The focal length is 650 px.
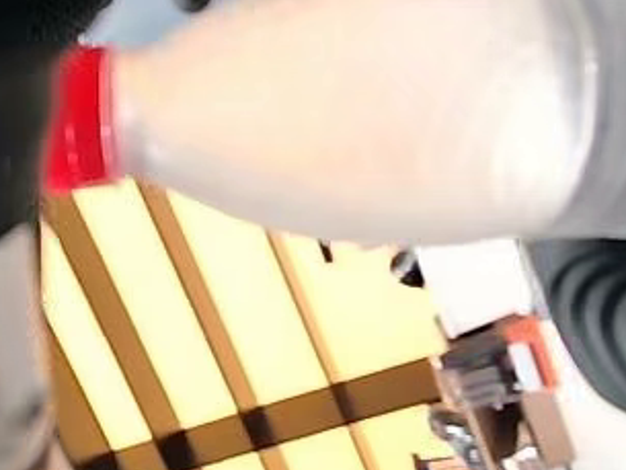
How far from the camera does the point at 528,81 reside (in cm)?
14.4

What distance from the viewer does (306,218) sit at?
0.501ft

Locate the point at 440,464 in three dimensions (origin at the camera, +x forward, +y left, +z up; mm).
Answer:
(1207, -207, -386)

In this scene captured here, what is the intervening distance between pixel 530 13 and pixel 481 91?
2.0 centimetres

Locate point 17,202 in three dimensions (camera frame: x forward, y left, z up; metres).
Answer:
(0.062, 0.030, 0.003)

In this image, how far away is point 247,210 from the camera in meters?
0.152

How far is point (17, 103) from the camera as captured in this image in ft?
0.178

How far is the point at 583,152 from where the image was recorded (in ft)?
0.489

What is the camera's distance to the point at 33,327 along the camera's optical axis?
3.13 inches

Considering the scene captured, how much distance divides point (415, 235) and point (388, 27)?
4.9 centimetres

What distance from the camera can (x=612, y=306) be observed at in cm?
20.0

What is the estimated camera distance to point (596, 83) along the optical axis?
0.145 m

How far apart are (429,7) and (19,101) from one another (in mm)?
108

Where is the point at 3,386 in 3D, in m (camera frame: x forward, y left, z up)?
(0.077, 0.038, -0.019)

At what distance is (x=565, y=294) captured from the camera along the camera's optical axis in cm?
21.3
